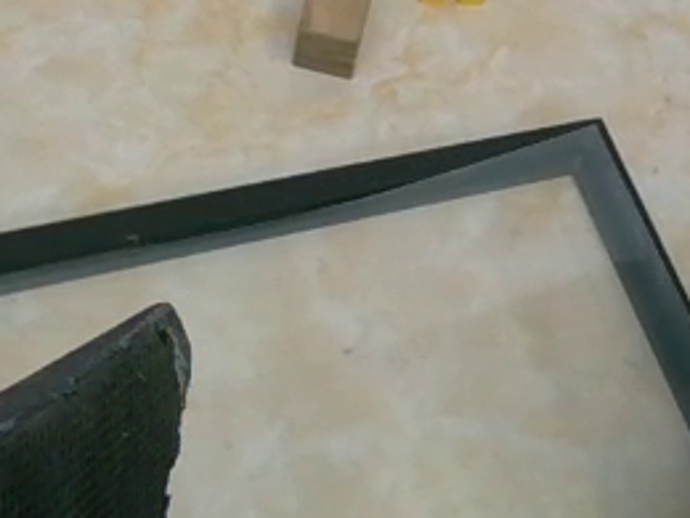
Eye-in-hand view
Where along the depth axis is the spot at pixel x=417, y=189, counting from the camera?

Roughly 0.539 m.

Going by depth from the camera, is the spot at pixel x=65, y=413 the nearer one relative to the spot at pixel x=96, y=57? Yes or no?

Yes.

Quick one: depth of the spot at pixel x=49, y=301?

Roughly 0.493 m.

